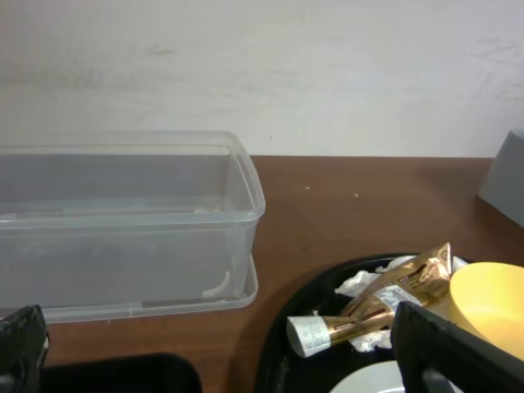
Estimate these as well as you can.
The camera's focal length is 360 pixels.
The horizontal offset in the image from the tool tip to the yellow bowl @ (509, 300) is 258mm right.
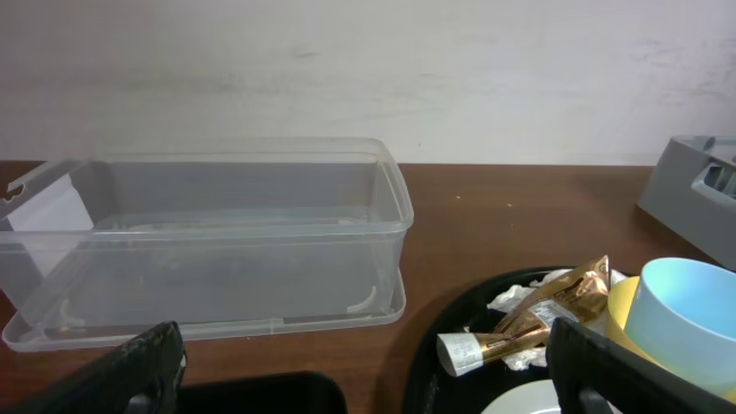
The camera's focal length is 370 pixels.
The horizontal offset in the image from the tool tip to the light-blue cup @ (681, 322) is 187mm right.
